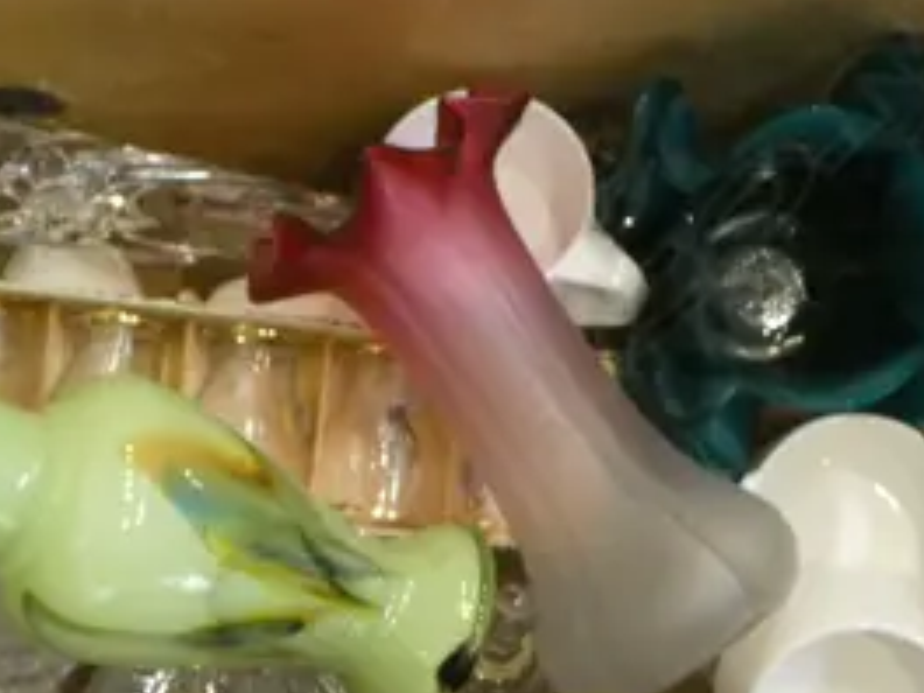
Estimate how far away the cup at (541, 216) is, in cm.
110.8
